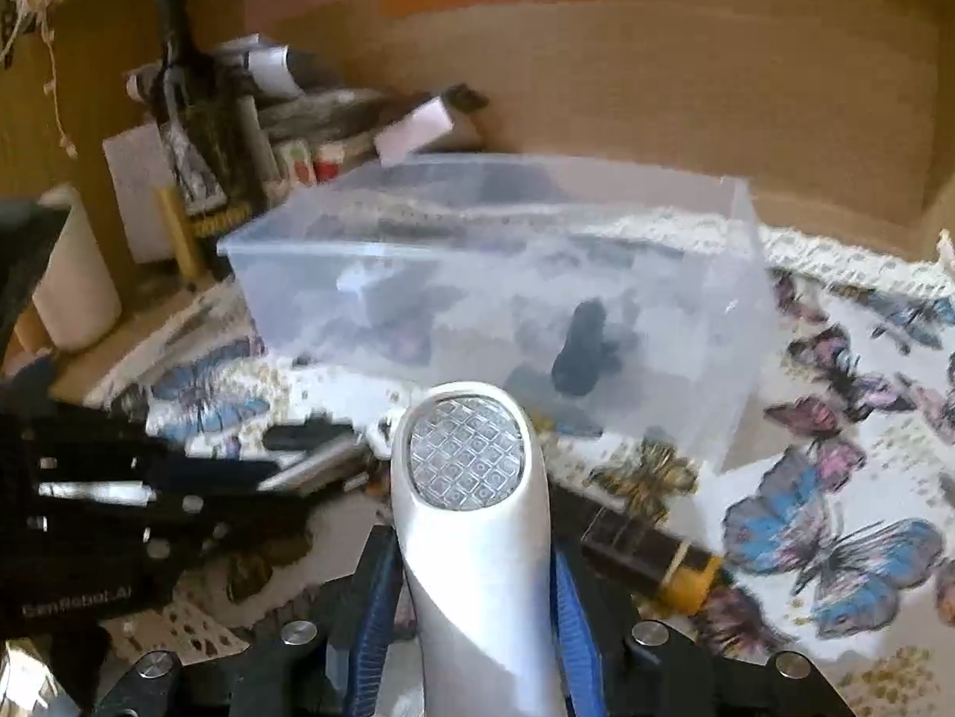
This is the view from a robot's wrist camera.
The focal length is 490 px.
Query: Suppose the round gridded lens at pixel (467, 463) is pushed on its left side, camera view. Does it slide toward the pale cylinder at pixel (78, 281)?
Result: No
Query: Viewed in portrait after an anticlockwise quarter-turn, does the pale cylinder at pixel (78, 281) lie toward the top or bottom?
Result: Bottom
